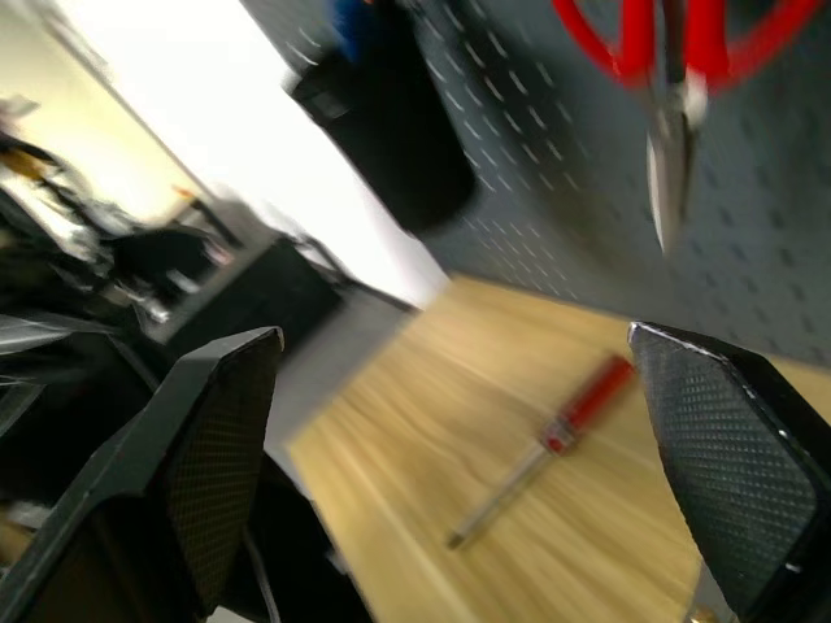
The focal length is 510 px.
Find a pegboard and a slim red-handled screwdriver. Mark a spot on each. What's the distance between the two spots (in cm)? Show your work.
Pegboard: at (521, 239), depth ≈ 46.9 cm
Slim red-handled screwdriver: at (561, 434), depth ≈ 34.0 cm
Difference across the image ≈ 14.8 cm
Depth difference = 46.9 - 34.0 = 12.9 cm
Total distance = √(difference across the image² + depth difference²) = √(14.8² + 12.9²) = 19.6 cm
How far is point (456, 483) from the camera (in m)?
0.380
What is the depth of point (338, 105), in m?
0.284
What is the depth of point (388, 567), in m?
0.365
